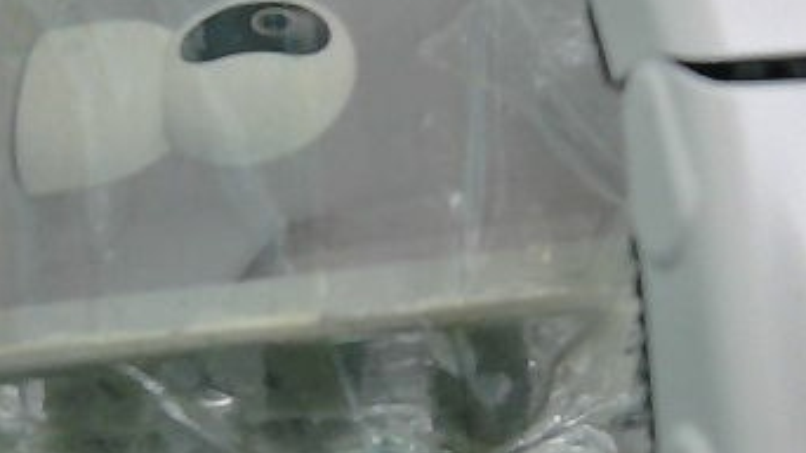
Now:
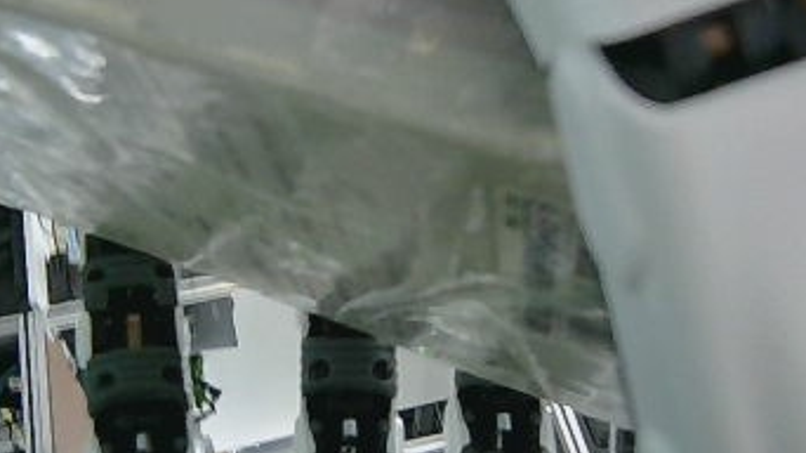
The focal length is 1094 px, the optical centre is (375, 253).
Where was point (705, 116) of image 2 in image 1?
moved
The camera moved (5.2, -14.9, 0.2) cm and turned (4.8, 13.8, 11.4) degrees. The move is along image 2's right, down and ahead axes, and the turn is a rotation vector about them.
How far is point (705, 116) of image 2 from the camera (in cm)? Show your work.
In image 1: it moved, so can't triangulate
Estimated depth ~ 9.0 cm
